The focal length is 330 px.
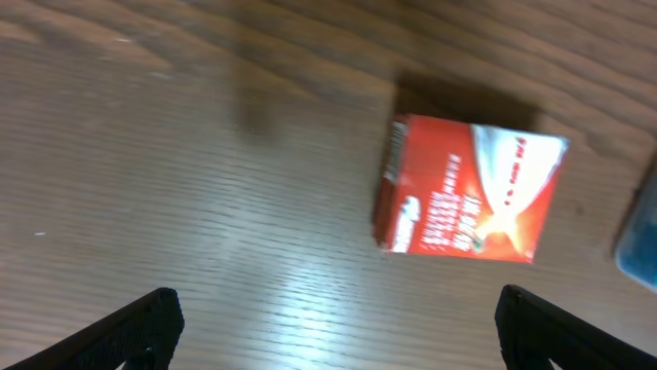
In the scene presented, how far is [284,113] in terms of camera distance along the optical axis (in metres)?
0.180

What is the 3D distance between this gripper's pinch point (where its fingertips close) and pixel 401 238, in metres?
0.082

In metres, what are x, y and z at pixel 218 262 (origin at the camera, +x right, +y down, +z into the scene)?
(-0.068, 0.046, 0.200)

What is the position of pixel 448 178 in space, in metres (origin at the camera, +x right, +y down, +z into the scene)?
(0.057, -0.004, 0.162)

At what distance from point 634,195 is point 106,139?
12.60 inches

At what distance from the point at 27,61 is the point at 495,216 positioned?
0.246 m

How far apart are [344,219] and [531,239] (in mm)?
102

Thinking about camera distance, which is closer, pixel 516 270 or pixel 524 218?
pixel 524 218

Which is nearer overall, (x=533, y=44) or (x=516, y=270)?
(x=533, y=44)

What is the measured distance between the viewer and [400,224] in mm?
166

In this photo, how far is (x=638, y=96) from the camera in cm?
19.7

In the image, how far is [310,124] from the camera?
18.3 cm

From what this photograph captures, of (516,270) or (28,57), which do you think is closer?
(28,57)

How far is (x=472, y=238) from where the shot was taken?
0.172m

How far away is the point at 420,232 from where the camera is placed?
0.551 ft

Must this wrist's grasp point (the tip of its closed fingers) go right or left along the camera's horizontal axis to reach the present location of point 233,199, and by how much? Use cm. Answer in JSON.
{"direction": "left", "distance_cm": 5.5}

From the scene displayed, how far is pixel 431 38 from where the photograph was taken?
17.7 cm

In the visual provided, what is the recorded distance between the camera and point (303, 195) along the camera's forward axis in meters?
0.194

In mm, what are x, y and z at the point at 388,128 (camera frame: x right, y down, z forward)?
(32, -32, 188)

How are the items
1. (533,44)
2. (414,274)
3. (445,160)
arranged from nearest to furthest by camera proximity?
(445,160), (533,44), (414,274)

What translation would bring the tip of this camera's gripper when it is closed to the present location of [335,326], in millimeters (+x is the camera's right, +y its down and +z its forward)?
(4, 59, 124)

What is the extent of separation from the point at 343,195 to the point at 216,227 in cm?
7.6

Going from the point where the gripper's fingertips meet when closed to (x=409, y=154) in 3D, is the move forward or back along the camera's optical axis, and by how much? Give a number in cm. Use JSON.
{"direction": "forward", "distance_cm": 6.3}

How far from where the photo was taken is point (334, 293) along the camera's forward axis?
21.2 cm

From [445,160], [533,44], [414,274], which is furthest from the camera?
[414,274]

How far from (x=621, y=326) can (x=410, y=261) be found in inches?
6.90

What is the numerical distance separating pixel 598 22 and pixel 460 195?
0.423ft
